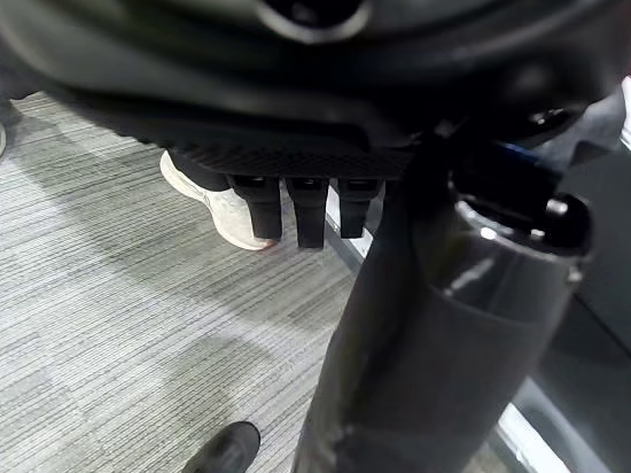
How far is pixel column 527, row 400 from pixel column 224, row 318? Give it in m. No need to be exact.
0.49m
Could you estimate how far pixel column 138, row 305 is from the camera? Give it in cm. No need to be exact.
59cm
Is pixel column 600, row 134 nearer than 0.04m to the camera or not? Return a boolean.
false
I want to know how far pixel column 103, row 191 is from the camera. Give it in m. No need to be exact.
0.67m
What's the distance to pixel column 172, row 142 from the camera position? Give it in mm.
67mm
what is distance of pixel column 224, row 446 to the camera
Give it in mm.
486mm
